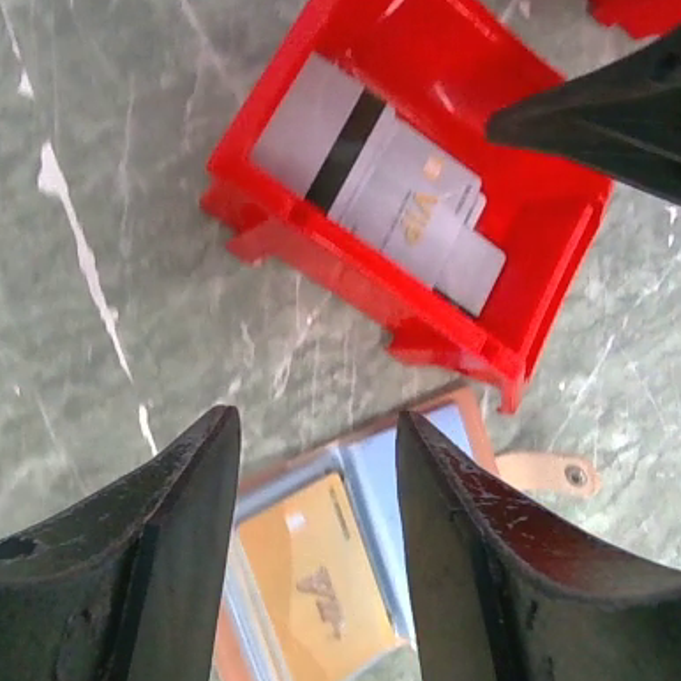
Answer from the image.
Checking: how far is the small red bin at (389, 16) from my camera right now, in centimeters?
28 centimeters.
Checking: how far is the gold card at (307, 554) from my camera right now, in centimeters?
29 centimeters.
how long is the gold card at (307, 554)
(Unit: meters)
0.08 meters.
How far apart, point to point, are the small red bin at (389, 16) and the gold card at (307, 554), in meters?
0.23 meters.
